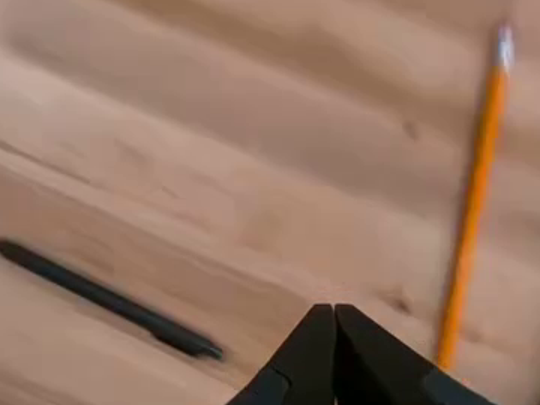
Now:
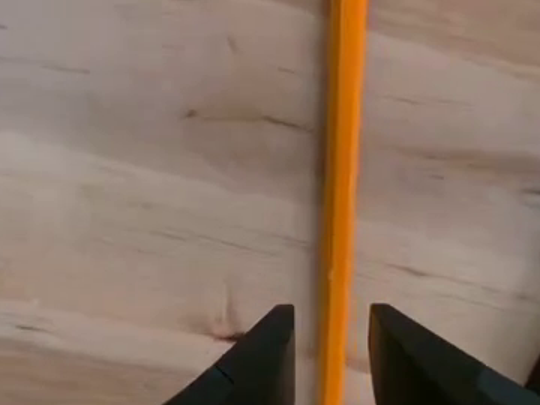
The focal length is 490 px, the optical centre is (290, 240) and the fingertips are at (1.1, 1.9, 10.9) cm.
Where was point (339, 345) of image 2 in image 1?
[457, 318]
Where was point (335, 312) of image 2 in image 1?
[457, 296]
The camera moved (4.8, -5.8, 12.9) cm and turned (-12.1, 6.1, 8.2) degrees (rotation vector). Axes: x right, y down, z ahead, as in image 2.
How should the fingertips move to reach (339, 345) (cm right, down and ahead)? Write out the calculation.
Match in image 1: (457, 318)
Lens distortion: small
Corrected for the turn = (457, 318) rotated by (12.1, -6.1, -8.2) degrees = (401, 193)
Parallax in y = 193 - 345 = -152 px
Pixels from centre = 193 - 240 = -47 px
Depth = (focal length × move down - pixels from centre × move ahead) / parallax = (490 × (-5.8) - (-47) × 12.9) / (-152) = (-2842 - (-606.3)) / (-152) = -2235.7 / (-152) = 14.7 cm
Right of the camera = (x - centre x) × depth / focal length = (339 - 290) × 14.7 / 490 = 1.5 cm
Down from the camera = (y - centre y) × depth / focal length = (345 - 240) × 14.7 / 490 = 3.1 cm
Offset = (right, down, depth) - fingertips = (1.5, 3.1, 14.7) - (1.1, 1.9, 10.9) = (0.4, 1.2, 3.8) cm
Would closing now pinch that exact spot? no
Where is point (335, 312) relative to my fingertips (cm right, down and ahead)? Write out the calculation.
Match in image 1: (457, 296)
Lens distortion: small
Corrected for the turn = (457, 296) rotated by (12.1, -6.1, -8.2) degrees = (400, 172)
Parallax in y = 172 - 312 = -140 px
Pixels from centre = 172 - 240 = -68 px
Depth = (focal length × move down - pixels from centre × move ahead) / parallax = (490 × (-5.8) - (-68) × 12.9) / (-140) = (-2842 - (-877.2)) / (-140) = -1964.8 / (-140) = 14.0 cm
Right of the camera = (x - centre x) × depth / focal length = (335 - 290) × 14.0 / 490 = 1.3 cm
Down from the camera = (y - centre y) × depth / focal length = (312 - 240) × 14.0 / 490 = 2.1 cm
Offset = (right, down, depth) - fingertips = (1.3, 2.1, 14.0) - (1.1, 1.9, 10.9) = (0.2, 0.2, 3.1) cm
Would closing now pinch that exact spot? no
